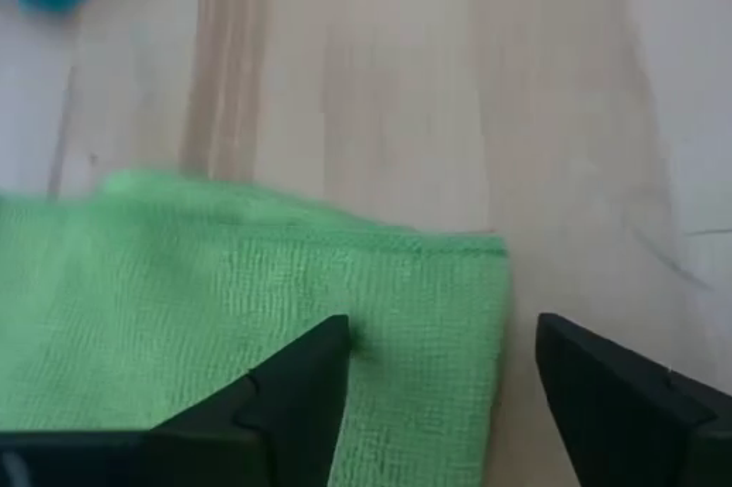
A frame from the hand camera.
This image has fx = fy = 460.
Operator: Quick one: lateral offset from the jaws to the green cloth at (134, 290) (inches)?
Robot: left: 3.4 in
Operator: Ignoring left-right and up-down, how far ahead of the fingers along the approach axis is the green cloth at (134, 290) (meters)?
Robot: approx. 0.022 m
